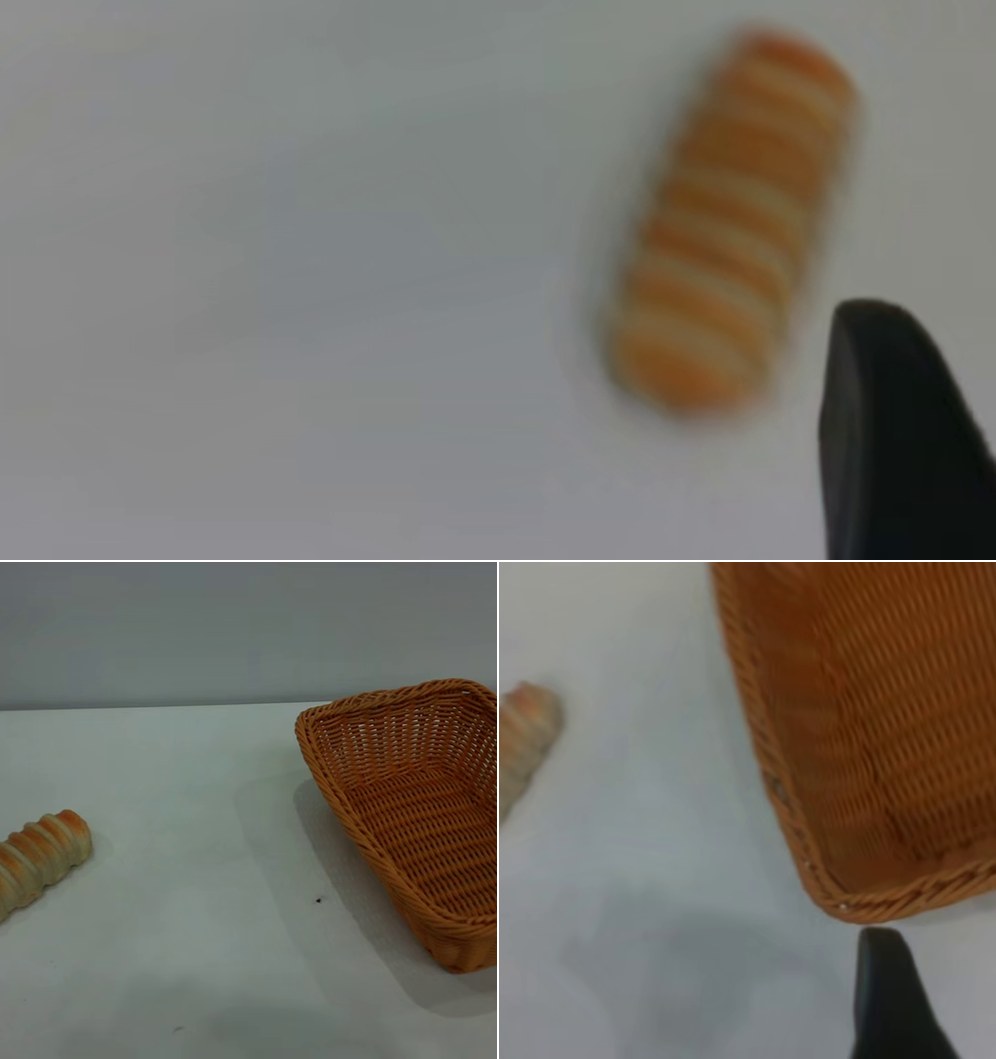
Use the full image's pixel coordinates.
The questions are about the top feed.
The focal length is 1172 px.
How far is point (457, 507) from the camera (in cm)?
41.0
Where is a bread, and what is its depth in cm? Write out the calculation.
Location: (733, 221)
Edge pixels: (667, 411), (794, 39)
Span in the image = √((794 - 667)² + (411 - 39)²) = 393 px
True span ≈ 14.7 cm
Depth = focal length · true span / span in the image = 1172 · 14.7 / 393 = 43.8 cm
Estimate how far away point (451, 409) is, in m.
0.426
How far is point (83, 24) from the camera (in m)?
0.507
